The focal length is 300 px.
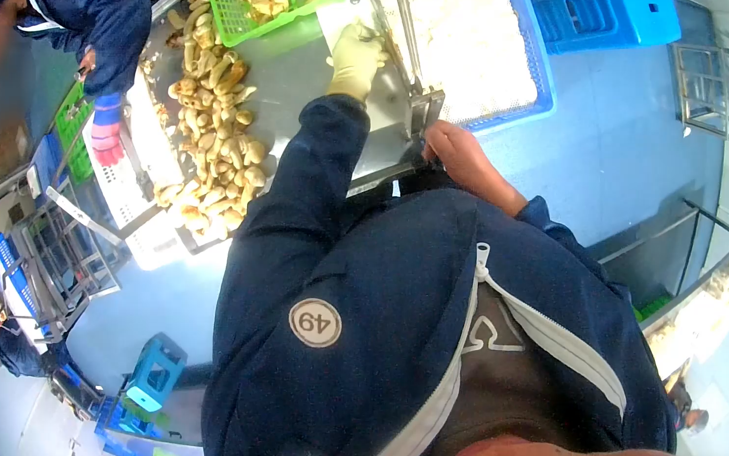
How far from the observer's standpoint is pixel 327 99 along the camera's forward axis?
14.31 inches

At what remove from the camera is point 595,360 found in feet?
0.361

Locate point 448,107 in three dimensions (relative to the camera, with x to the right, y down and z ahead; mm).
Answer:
(206, -309, 700)

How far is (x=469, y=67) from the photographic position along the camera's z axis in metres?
0.659

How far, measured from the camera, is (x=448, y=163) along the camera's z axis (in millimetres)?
384

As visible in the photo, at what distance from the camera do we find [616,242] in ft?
4.552

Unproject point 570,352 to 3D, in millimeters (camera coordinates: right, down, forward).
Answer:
(103, 64, 117)

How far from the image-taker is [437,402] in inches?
4.76

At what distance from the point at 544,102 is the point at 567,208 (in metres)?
0.911

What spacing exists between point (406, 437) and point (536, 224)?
0.994 ft

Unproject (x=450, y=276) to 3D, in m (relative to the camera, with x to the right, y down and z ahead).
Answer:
(0.057, 0.032, 0.191)

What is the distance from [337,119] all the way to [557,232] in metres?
0.313

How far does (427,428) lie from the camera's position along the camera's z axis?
0.381ft

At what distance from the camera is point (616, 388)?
0.104m

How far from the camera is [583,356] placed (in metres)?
0.112

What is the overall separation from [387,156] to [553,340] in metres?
0.478
